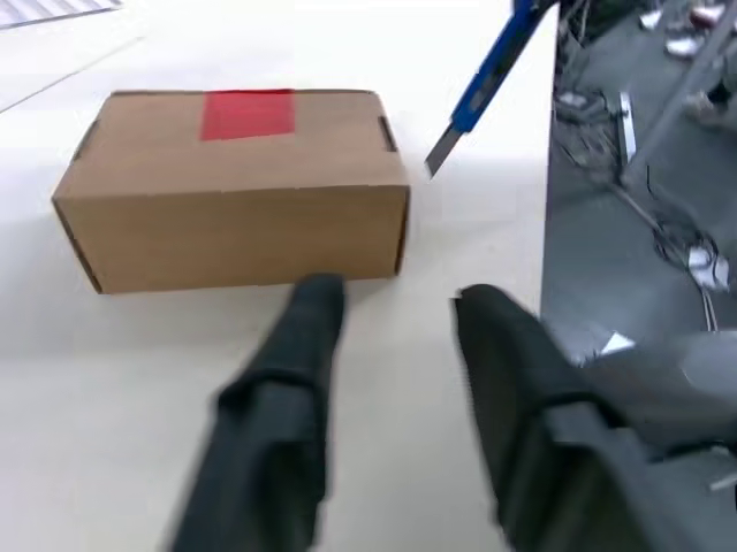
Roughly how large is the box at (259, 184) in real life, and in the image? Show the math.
Real span ≈ 14.3 cm
Edge pixels: (53, 196), (404, 176)
Apparent span = √((404 − 53)² + (196 − 176)²) = 352 px
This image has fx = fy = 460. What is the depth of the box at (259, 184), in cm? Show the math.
Depth = focal length × real span / apparent span = 460 × 14.3 / 352 = 18.7 cm
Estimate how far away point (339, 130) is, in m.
0.221
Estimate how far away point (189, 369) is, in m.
0.193
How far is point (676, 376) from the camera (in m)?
0.374
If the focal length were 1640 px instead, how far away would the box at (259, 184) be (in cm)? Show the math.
Depth = focal length × real span / apparent span = 1640 × 14.3 / 352 = 66.6 cm
